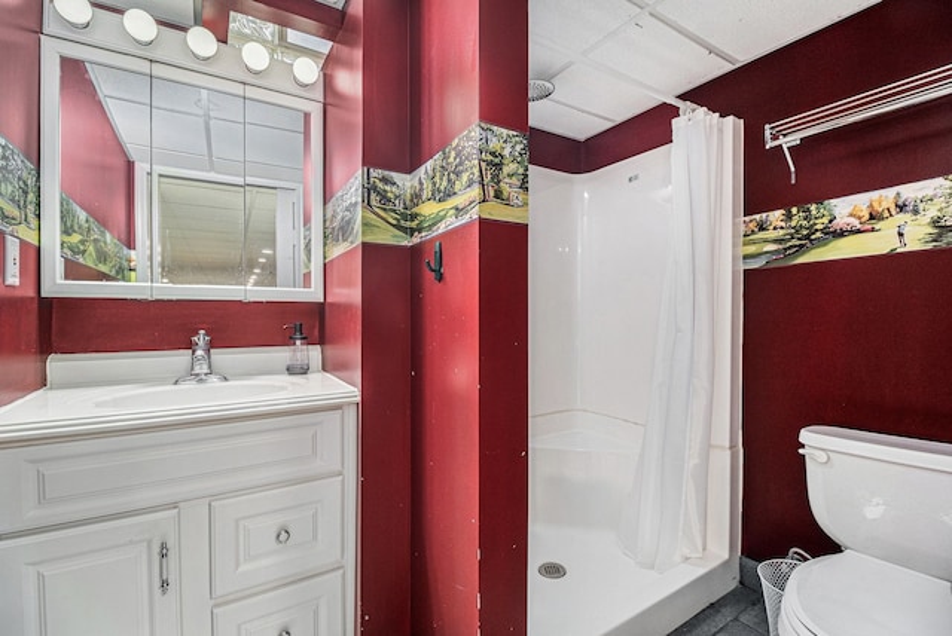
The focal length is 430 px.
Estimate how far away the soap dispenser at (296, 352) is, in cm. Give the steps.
Edge pixels: (297, 322), (297, 375)
Actual size ≈ 21.4 cm
Size in the image = 375 - 322 = 53 px
Distance from the camera = focal length * actual size / size in the image = 430 * 21.4 / 53 = 173.6 cm
